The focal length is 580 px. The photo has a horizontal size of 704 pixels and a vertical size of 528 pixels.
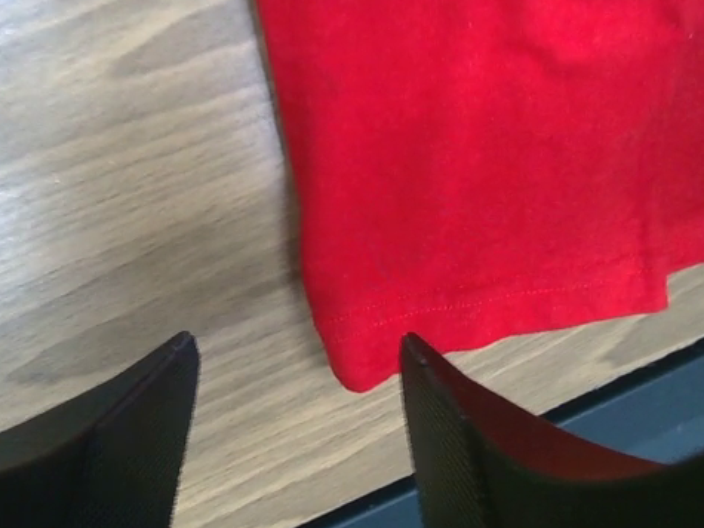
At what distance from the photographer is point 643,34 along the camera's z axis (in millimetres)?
177

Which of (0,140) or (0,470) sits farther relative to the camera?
(0,140)

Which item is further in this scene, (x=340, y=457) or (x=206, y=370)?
(x=340, y=457)

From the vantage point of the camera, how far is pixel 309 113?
0.155 metres

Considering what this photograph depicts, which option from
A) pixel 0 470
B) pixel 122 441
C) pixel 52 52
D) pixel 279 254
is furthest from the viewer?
pixel 279 254

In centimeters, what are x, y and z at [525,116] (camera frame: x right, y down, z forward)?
(5.2, -4.4, 17.8)

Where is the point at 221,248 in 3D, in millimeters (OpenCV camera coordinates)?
(-38, -4, 165)

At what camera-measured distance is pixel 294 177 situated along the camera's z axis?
163 millimetres

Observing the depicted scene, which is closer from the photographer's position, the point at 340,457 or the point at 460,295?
the point at 460,295

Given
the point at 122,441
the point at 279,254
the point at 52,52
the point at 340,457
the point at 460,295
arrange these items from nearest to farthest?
1. the point at 122,441
2. the point at 52,52
3. the point at 279,254
4. the point at 460,295
5. the point at 340,457

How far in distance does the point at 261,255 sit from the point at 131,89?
5.8 cm

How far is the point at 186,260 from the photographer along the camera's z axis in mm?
163

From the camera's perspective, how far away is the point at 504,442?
8.0 cm

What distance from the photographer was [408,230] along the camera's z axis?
18.0cm

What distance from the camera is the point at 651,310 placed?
0.218 m

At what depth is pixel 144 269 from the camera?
15.9cm

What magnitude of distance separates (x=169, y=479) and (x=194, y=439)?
76 millimetres

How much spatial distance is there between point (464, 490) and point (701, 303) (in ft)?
0.712

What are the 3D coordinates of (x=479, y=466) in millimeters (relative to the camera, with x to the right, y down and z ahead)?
(16, 26, 75)

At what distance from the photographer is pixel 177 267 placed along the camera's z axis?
0.534 ft

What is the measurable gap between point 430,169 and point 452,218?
0.019 m

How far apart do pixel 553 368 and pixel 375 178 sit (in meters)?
0.122

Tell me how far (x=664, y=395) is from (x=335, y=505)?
0.160m
